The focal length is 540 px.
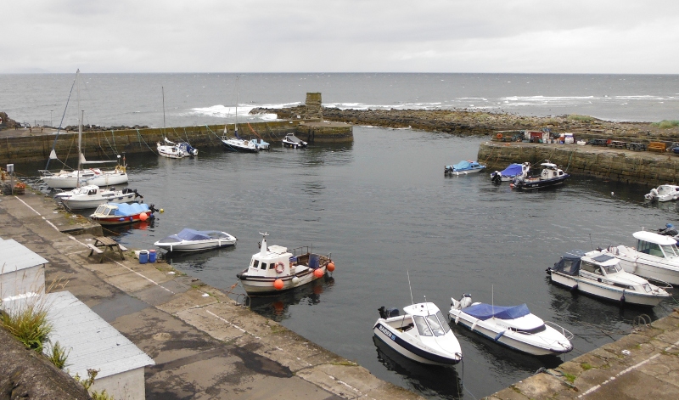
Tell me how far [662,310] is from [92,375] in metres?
24.7

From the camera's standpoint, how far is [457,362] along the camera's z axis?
19.2 metres

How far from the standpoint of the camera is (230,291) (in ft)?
88.2

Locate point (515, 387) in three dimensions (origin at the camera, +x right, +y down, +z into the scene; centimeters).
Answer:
(506, 538, 1562)

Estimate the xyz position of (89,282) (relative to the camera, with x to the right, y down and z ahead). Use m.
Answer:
(-10.38, 3.42, 22.59)

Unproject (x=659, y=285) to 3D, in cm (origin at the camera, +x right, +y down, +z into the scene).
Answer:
(1607, 431, 2736)

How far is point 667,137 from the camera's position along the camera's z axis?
6319cm

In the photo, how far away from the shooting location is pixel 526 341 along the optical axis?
2105cm

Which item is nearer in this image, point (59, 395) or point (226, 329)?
point (59, 395)

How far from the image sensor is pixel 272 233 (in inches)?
1409

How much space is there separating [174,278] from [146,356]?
13067 millimetres

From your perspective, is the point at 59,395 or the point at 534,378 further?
the point at 534,378

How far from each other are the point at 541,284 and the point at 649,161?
102 feet

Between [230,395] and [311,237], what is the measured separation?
20900 mm

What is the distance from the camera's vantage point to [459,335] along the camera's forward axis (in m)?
23.0

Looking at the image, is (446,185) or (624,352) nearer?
(624,352)

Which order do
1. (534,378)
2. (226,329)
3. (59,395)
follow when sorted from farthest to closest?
(226,329)
(534,378)
(59,395)

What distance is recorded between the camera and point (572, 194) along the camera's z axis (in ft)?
160

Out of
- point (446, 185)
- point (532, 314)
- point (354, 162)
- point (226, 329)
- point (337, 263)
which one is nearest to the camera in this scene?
point (226, 329)

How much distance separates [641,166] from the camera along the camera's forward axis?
52156mm

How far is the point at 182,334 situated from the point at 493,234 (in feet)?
77.9

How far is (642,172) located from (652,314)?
3188 cm

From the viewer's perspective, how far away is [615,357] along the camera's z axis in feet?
56.5
